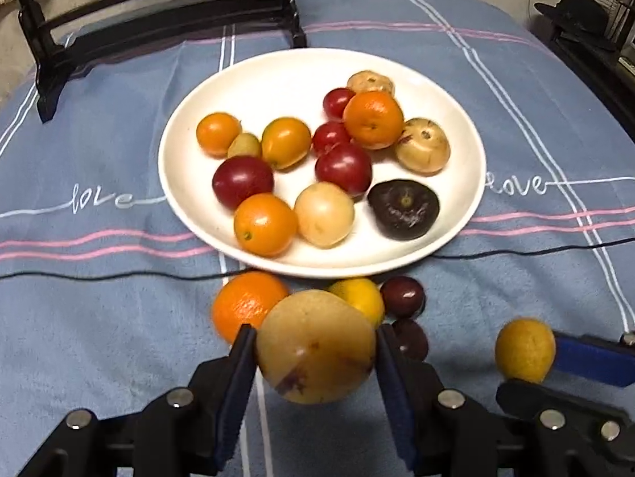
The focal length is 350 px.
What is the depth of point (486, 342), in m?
0.202
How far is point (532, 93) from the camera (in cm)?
34.3
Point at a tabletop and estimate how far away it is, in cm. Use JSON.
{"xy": [58, 337], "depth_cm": 19.0}
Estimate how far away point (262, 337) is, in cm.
11.1
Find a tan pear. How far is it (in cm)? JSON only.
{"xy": [316, 346], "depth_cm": 10.2}
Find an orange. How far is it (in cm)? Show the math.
Position in the image: (246, 306)
Endpoints: (216, 333), (270, 274)
Size in pixels = √((270 - 216)² + (333 - 274)²) = 80 px
Real size ≈ 4.4 cm
Distance from the camera = focal length × real size / size in pixels = 350 × 4.4 / 80 = 19.3 cm
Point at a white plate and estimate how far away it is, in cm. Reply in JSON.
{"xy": [462, 178], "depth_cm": 24.9}
